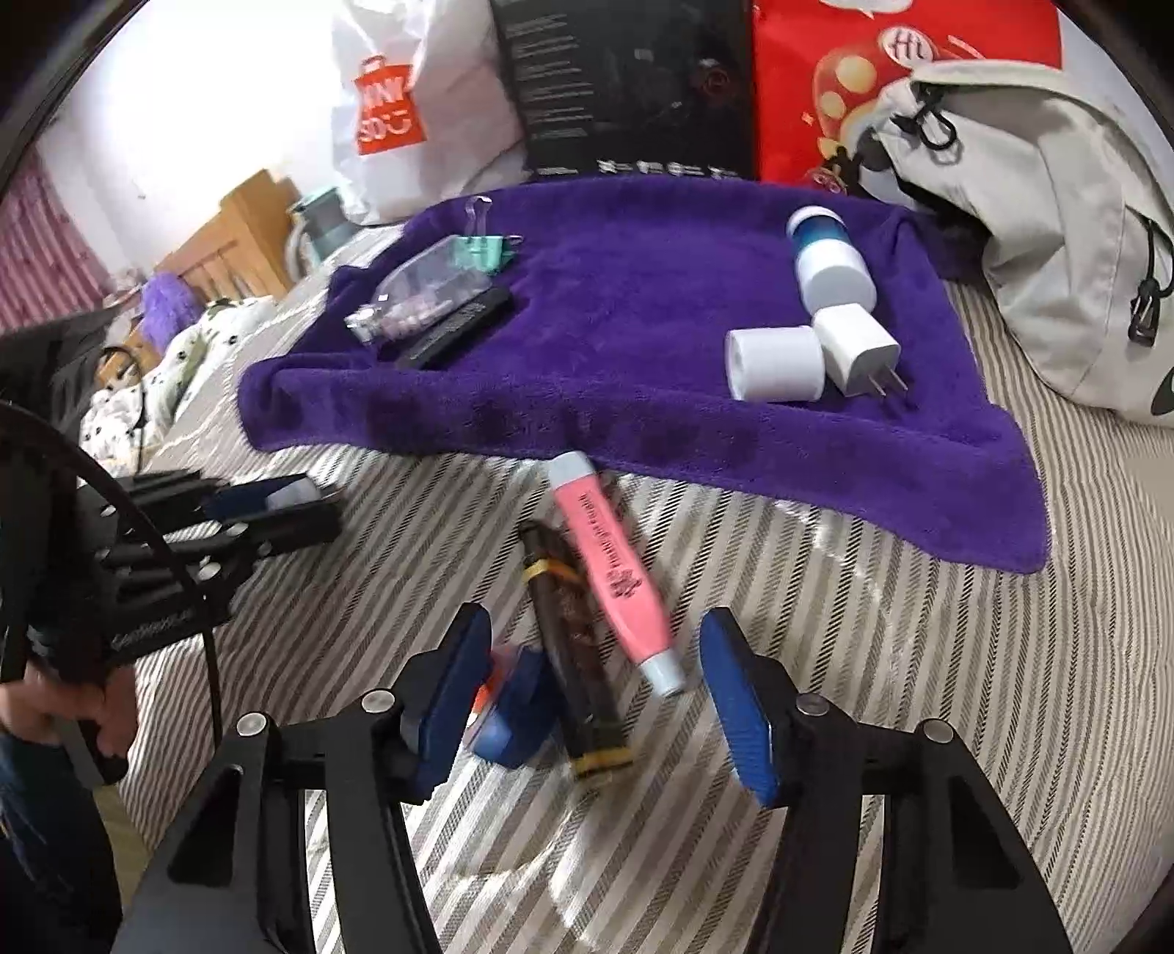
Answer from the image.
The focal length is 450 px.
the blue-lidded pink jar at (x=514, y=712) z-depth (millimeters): 107
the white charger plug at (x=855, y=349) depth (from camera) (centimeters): 14.0
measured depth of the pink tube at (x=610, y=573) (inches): 5.2
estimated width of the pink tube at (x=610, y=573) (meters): 0.016
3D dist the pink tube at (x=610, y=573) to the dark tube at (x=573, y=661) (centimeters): 3.0
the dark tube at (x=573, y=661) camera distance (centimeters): 11.3
